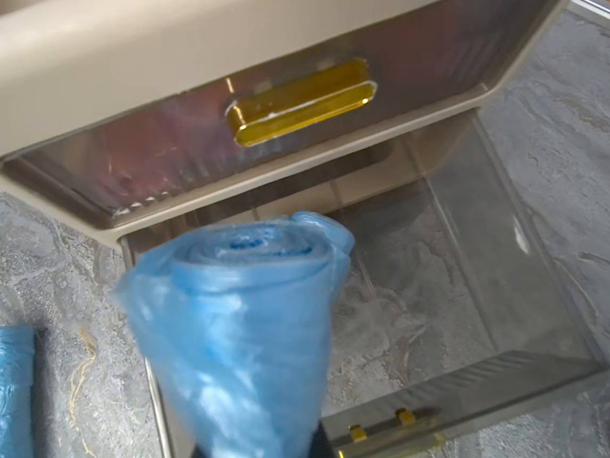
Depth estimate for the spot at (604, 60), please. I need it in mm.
About 374 millimetres from the camera.

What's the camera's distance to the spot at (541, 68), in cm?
37.1 centimetres or so.

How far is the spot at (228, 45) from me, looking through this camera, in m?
I'd estimate 0.090 metres.

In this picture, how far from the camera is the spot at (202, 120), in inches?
It's about 4.6 inches away.

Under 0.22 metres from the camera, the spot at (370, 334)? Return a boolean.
False

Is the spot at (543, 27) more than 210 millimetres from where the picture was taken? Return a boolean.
False

